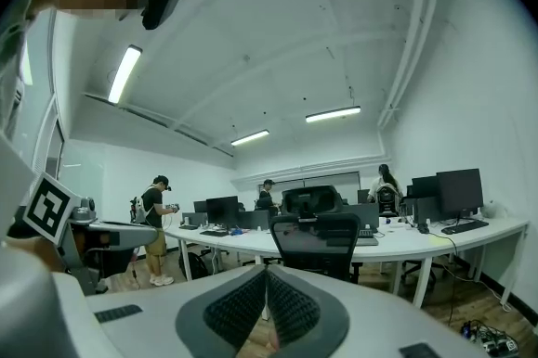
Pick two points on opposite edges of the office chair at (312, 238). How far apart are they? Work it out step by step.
Real size ≈ 49.6 cm
Opposite edges: (269, 229), (354, 248)
Size in the image = √((354 − 269)² + (248 − 229)²) = 87 px
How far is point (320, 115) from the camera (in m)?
2.695
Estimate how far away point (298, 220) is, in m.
0.702
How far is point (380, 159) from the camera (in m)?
3.204
